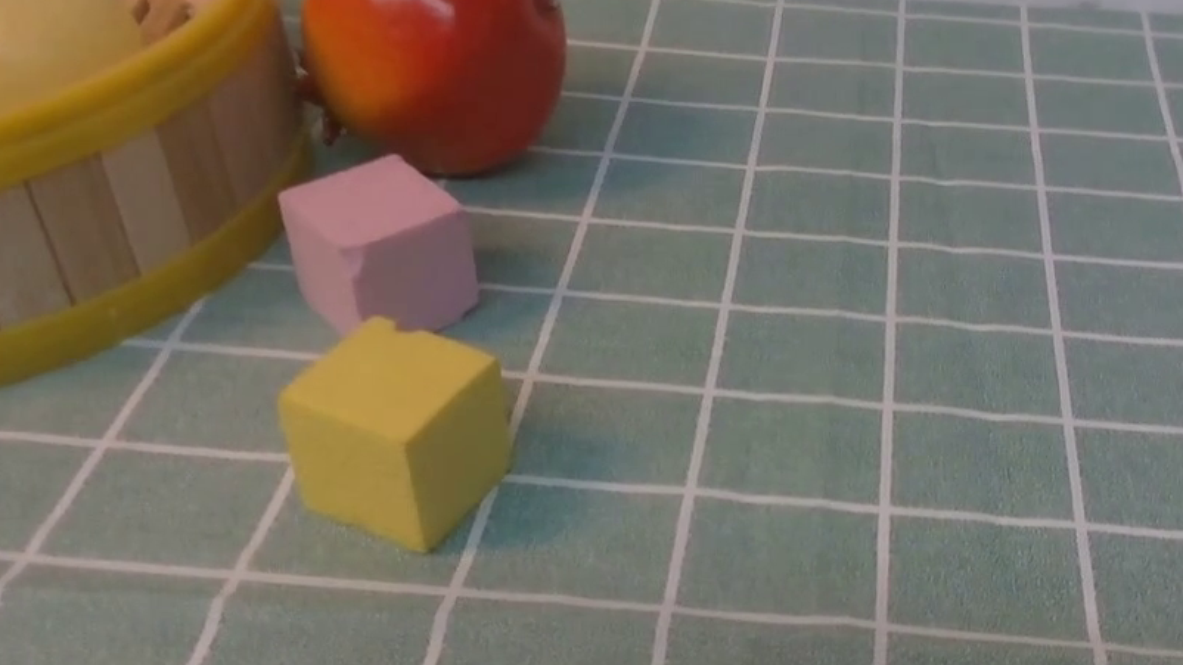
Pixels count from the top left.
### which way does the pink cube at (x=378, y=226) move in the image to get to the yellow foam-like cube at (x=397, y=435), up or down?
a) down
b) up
a

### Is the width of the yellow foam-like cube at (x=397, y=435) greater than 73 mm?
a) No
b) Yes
a

